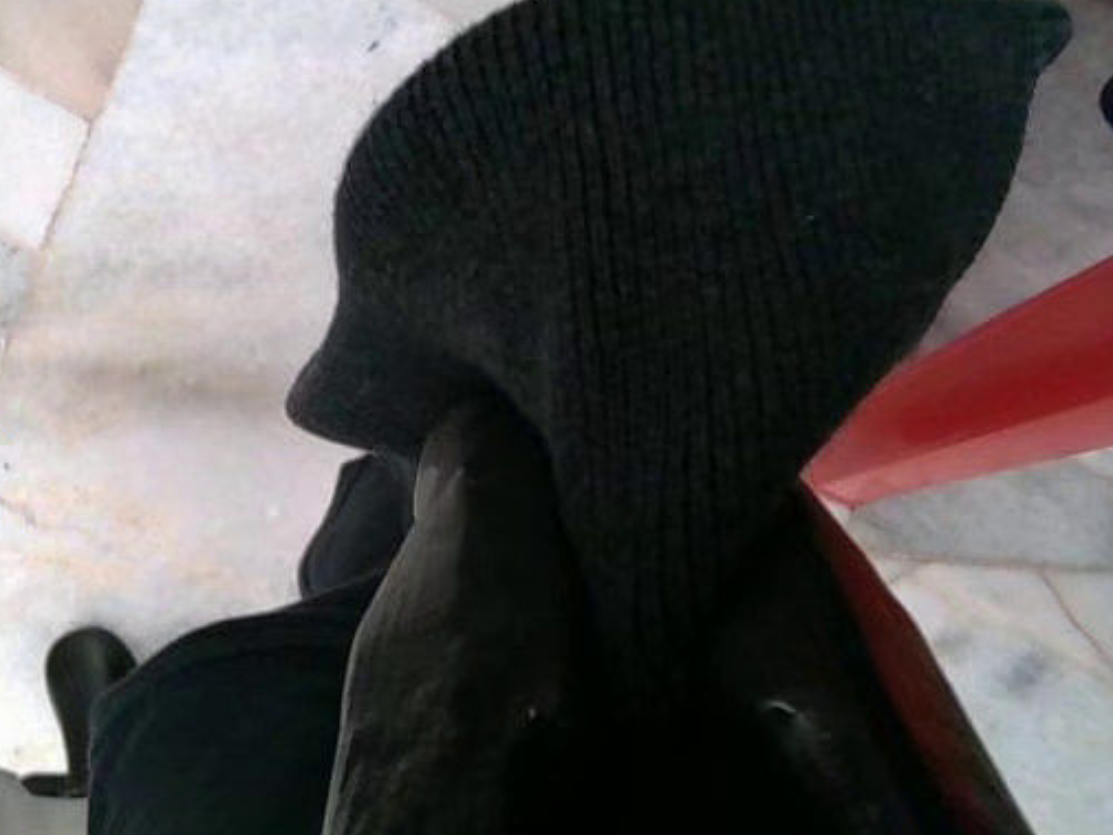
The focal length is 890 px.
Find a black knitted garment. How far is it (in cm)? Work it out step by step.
Location: (675, 201)
Edge pixels: (433, 59), (880, 373)
Apparent size = sqrt((880 - 433)**2 + (373 - 59)**2) = 546 px
Real size ~ 3.9 cm
Distance = focal length * real size / apparent size = 890 * 3.9 / 546 = 6.4 cm
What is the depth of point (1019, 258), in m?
0.584
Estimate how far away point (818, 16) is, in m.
0.060
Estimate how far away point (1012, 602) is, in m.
0.603
